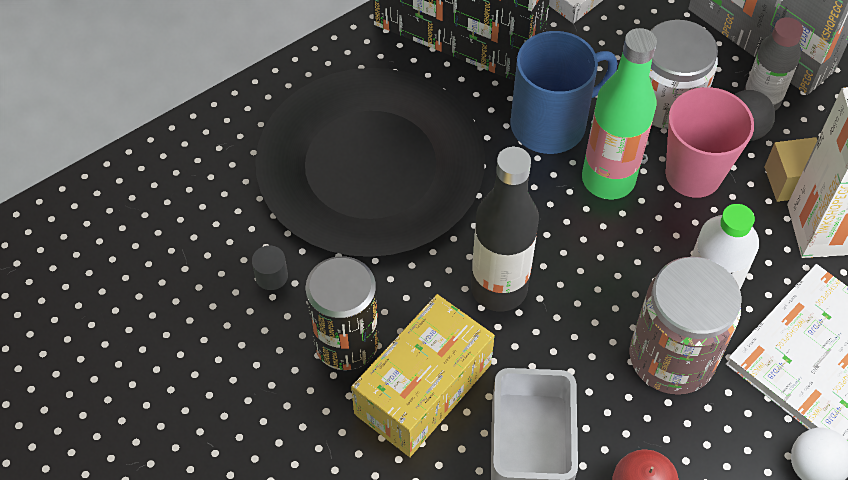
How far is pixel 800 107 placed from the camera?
1441 mm

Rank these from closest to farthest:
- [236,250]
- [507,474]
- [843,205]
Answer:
[507,474] → [843,205] → [236,250]

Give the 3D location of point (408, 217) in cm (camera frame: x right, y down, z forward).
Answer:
(-1.7, -2.4, 135.1)

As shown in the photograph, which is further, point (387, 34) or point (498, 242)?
point (387, 34)

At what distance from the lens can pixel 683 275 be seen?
3.841ft

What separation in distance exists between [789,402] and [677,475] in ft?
0.497

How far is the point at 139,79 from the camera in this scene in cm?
254.9

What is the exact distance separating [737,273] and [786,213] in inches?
6.51

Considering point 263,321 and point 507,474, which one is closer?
point 507,474

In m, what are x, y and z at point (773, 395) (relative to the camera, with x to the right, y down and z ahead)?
(0.347, 0.154, 1.246)

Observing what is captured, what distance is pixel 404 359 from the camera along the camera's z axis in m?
1.198

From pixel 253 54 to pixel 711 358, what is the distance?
160.7 centimetres

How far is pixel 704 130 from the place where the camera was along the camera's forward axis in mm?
1375

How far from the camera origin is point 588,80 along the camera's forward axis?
1322 mm

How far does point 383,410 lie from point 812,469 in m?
0.403

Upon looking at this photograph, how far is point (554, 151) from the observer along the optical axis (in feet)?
4.599

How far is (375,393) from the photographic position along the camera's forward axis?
46.43 inches
